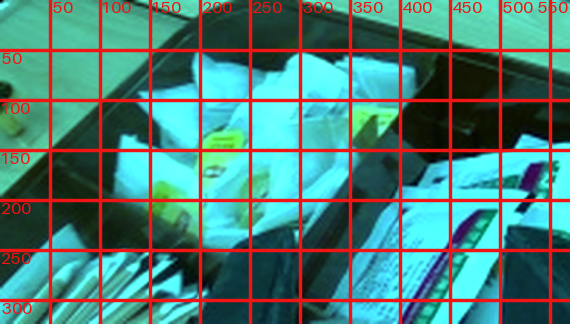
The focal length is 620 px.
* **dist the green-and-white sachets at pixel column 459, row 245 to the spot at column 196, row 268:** 4.3 inches
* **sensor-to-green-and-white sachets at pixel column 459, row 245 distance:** 8.2 inches
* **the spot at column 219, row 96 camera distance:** 12.2 inches
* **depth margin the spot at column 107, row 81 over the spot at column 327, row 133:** 6.0 inches
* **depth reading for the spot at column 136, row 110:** 12.2 inches
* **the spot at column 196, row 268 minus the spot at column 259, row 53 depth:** -3.0 inches
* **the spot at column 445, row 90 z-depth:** 10.9 inches
